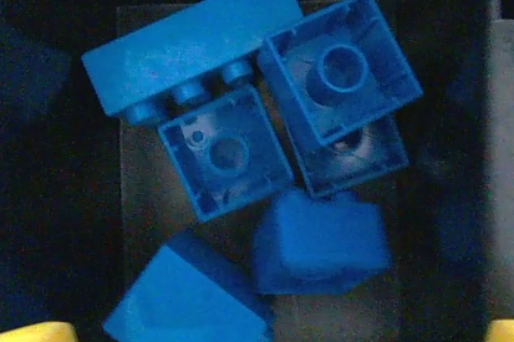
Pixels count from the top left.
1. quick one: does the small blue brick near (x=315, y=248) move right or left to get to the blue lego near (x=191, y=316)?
left
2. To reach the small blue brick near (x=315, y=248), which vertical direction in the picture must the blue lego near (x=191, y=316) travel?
up
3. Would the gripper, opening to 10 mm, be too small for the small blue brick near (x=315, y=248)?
yes
